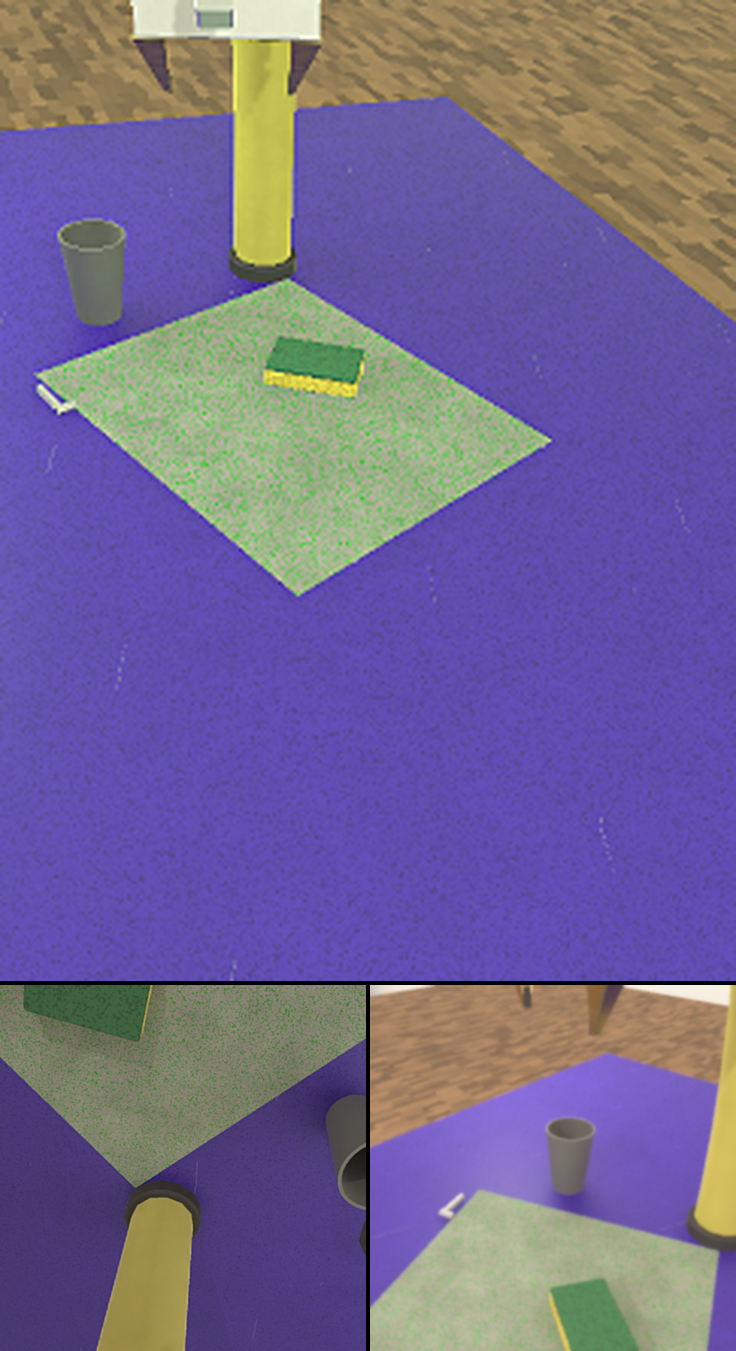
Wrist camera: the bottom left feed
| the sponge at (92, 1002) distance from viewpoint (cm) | 37.1 |
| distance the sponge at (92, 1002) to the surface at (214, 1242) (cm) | 31.7 |
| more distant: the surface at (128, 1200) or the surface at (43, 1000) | surface at (128, 1200) |
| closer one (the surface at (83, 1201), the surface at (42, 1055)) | surface at (42, 1055) |
